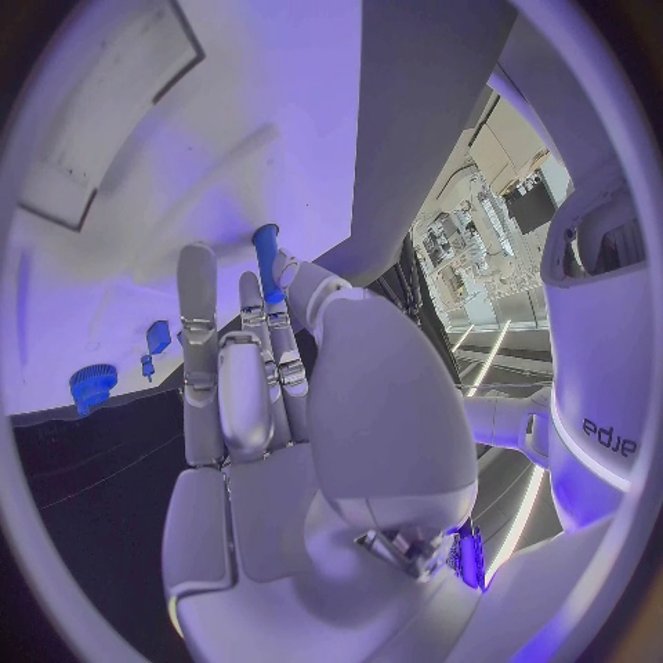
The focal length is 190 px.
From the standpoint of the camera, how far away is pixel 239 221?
0.103m

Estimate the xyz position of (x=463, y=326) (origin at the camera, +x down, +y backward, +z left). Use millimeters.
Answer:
(-87, -4009, -3548)

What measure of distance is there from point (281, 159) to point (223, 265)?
0.253ft

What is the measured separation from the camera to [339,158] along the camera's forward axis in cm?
10.4

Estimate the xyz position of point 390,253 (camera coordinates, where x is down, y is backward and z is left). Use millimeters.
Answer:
(-148, -414, -155)

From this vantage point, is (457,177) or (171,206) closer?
(171,206)

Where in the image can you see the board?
(166, 180)

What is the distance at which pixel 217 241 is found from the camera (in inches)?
4.04

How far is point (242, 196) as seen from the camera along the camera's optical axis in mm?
89

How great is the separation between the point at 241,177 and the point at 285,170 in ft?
0.088

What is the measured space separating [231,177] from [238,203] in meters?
0.017

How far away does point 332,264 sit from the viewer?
0.274 metres

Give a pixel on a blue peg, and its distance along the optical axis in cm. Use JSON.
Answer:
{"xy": [265, 261], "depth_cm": 11.8}

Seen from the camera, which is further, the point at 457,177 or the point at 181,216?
the point at 457,177

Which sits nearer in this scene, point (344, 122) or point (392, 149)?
point (344, 122)

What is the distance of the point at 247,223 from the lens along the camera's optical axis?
10.8 cm

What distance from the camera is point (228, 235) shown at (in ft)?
0.346

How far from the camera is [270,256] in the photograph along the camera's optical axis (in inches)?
4.62
